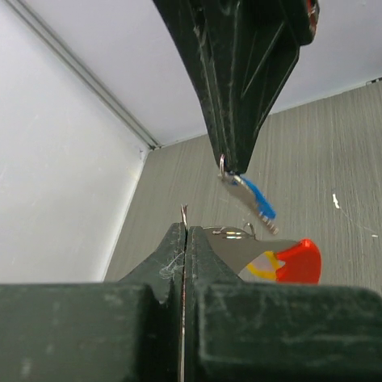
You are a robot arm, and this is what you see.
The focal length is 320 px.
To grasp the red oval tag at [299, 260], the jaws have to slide right.
